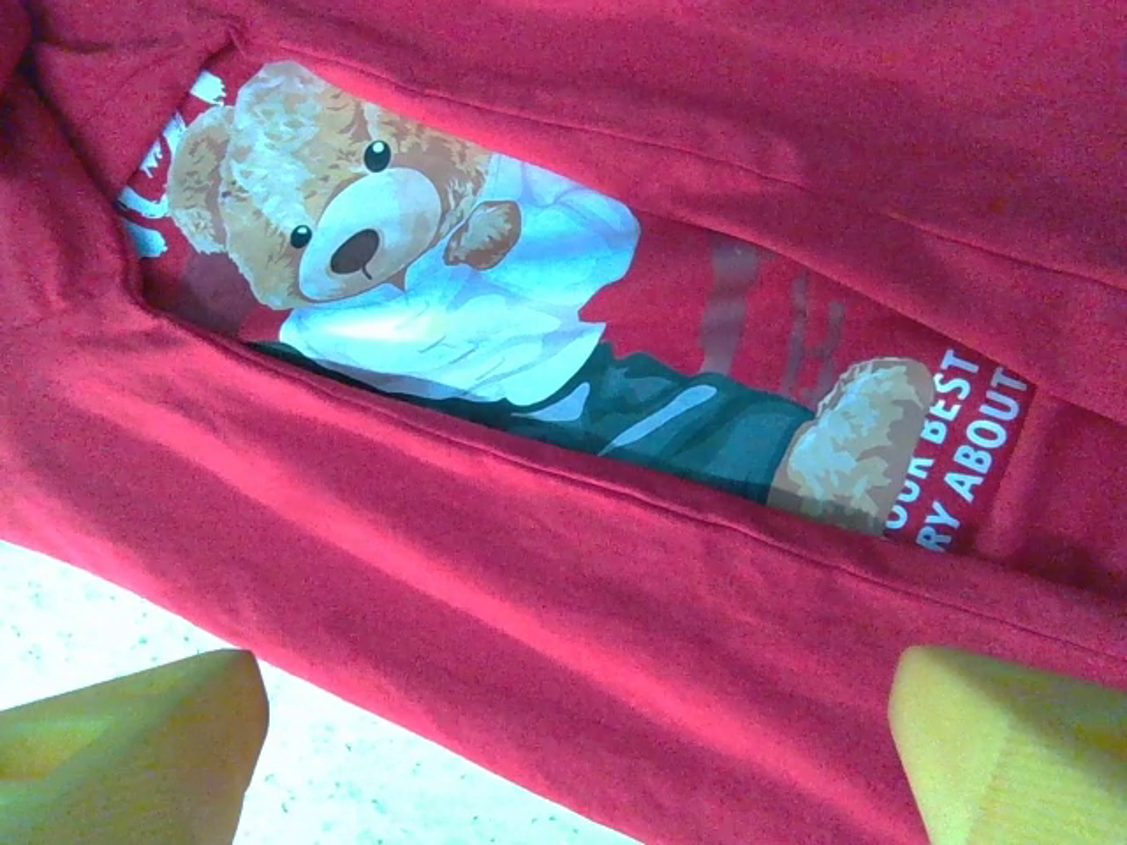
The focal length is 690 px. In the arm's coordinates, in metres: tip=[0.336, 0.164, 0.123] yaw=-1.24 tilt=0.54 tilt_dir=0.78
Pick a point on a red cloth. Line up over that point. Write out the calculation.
Red cloth: at (659, 650)
Spot straight below the gripper: (667, 564)
Error right in the image ≈ -0.003 m
Error up in the image ≈ -0.024 m
Image right, in the arm's axes = (cos(yaw), sin(yaw)) = (cos(-1.24), sin(-1.24)) = (0.325, -0.946)
Image up, in the arm's axes = (-sin(yaw), cos(yaw)) = (0.946, 0.325)
Move = error right · image right + error up · image up = -0.003 · (0.325, -0.946) + (-0.024) · (0.946, 0.325) = (-0.024, -0.005) m
Goal = tip + move = (0.336, 0.164) + (-0.024, -0.005) = (0.312, 0.159) m
Length of the move = √((-0.024)² + (-0.005)²) = 0.025 m
Lined up before moving (within 0.02 m)? 0.025 ≥ 0.02, so no
